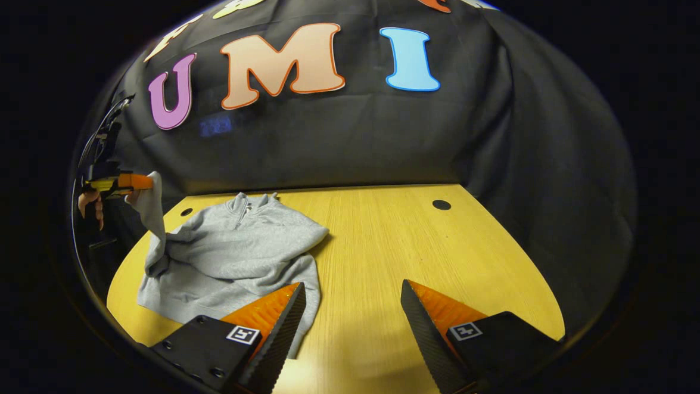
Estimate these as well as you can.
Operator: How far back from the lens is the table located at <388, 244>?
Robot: 15.0 inches
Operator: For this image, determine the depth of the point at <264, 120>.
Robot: 19.5 inches
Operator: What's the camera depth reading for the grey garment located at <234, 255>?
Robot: 13.1 inches
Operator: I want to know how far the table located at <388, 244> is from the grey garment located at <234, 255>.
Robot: 13.0 inches
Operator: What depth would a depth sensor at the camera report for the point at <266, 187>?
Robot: 24.2 inches
